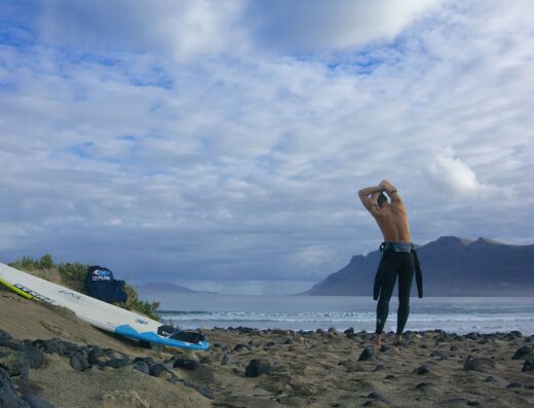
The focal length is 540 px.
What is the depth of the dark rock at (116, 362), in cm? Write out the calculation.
Edge pixels: (98, 361), (130, 362)
Physical size ≈ 22.8 cm
Apparent size = √((130 − 98)² + (362 − 361)²) = 32 px
Depth = focal length × physical size / apparent size = 540 × 22.8 / 32 = 384.8 cm
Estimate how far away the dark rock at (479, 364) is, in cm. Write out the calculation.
Edge pixels: (464, 362), (495, 365)
Physical size ≈ 34.9 cm
Apparent size = √((495 − 464)² + (365 − 362)²) = 31 px
Depth = focal length × physical size / apparent size = 540 × 34.9 / 31 = 607.9 cm
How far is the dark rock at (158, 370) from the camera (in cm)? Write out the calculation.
Edge pixels: (148, 370), (167, 370)
Physical size ≈ 14.0 cm
Apparent size = 167 − 148 = 19 px
Depth = focal length × physical size / apparent size = 540 × 14.0 / 19 = 397.9 cm
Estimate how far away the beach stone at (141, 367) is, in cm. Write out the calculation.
Edge pixels: (132, 362), (149, 370)
Physical size ≈ 13.5 cm
Apparent size = √((149 − 132)² + (370 − 362)²) = 19 px
Depth = focal length × physical size / apparent size = 540 × 13.5 / 19 = 383.7 cm
